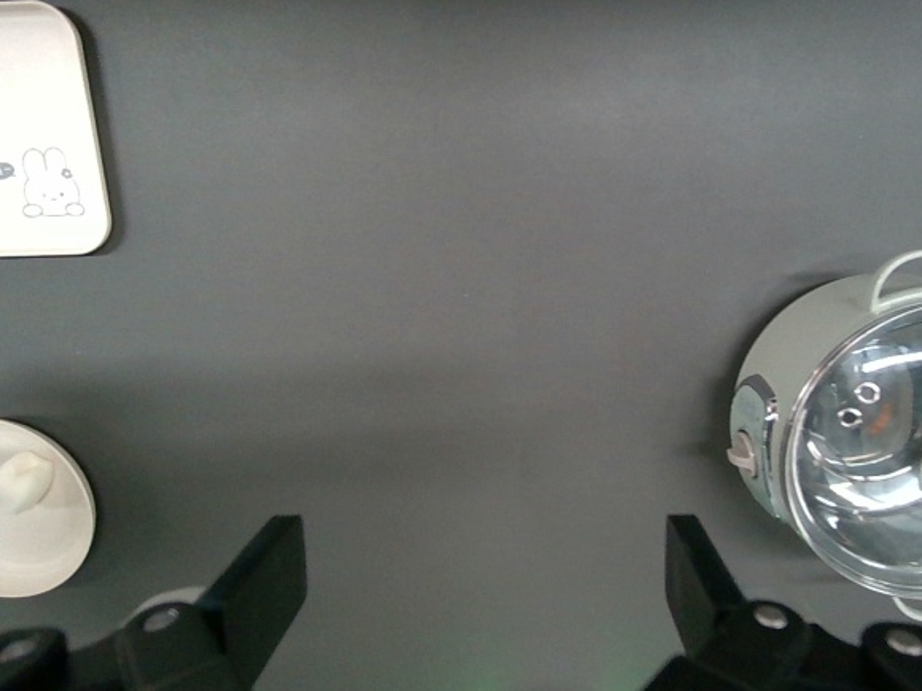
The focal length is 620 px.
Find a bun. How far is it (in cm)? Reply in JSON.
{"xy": [29, 480], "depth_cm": 59.7}
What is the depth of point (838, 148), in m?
0.54
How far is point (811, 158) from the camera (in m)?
0.54
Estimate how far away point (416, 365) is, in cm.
59.4
